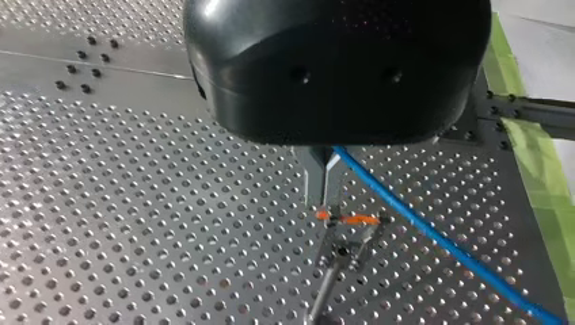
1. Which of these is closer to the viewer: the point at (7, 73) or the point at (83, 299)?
the point at (83, 299)
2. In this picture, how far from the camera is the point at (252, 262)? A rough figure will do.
roughly 0.37 m
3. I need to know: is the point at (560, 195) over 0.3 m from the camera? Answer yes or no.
yes
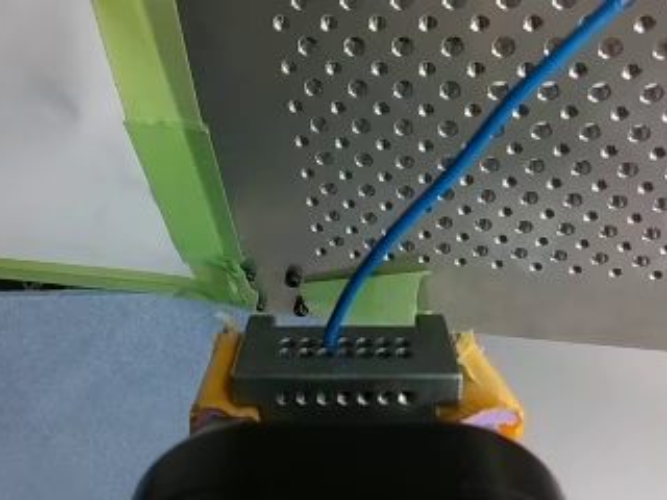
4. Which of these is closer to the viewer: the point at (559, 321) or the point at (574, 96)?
the point at (574, 96)
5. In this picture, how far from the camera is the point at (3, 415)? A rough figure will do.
roughly 0.54 m
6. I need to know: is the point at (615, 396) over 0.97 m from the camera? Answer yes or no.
no
